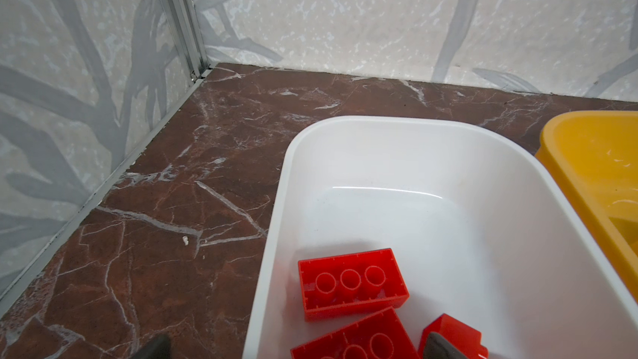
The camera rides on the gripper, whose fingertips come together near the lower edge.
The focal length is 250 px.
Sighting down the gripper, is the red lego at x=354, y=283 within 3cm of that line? no
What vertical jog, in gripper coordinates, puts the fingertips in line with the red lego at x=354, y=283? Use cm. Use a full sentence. The up/down move of the end effector in its own frame that lines it up with the red lego at x=354, y=283 is 2.7cm down.
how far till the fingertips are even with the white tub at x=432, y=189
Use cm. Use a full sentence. Only counting the approach direction, the white tub at x=432, y=189 is forward of the fingertip plane by 14.0cm.
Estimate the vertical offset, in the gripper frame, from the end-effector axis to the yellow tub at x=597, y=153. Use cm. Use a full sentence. In the gripper's own frame, the vertical correction needed to align with the yellow tub at x=597, y=153 is 3.2cm up.
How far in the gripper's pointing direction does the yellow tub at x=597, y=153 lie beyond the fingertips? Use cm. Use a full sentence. Along the gripper's pointing direction, the yellow tub at x=597, y=153 lies ahead of the fingertips by 13.1cm.
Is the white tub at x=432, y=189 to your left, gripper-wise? no
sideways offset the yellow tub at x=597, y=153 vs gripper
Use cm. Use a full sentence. The TCP must translate sideways to align with the yellow tub at x=597, y=153, by 24.0cm to the right.
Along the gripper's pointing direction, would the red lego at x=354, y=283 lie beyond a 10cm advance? no
